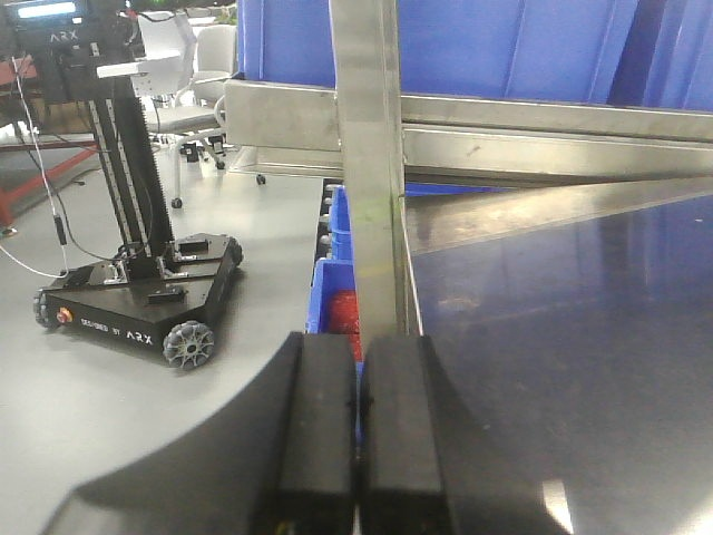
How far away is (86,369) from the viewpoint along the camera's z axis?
1.603 m

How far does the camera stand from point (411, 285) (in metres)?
0.436

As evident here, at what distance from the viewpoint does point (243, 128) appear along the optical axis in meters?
0.622

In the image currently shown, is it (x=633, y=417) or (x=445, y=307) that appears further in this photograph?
(x=445, y=307)

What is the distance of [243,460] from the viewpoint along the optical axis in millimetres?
71

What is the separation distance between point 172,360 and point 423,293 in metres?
1.260

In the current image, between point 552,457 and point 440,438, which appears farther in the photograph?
point 552,457

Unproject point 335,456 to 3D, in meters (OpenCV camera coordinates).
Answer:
(-0.001, 0.030, 0.079)

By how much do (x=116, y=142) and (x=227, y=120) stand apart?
99.5 cm

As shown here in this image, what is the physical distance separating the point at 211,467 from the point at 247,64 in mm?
619

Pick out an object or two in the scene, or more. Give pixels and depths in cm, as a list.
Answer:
- tabletop (558,334): 36.0 cm
- grey floor (99,434): 134.6 cm
- blue crate (332,292): 126.5 cm

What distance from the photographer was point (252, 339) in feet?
5.547

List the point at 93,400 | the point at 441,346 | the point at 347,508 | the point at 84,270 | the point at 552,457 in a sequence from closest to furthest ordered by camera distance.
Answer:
the point at 347,508 < the point at 552,457 < the point at 441,346 < the point at 93,400 < the point at 84,270

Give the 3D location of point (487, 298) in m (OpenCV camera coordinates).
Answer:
(0.106, 0.041, 0.406)

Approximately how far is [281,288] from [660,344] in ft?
5.587

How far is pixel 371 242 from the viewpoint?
620 mm

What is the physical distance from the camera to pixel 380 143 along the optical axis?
571mm

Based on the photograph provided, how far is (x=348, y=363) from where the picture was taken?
102 mm
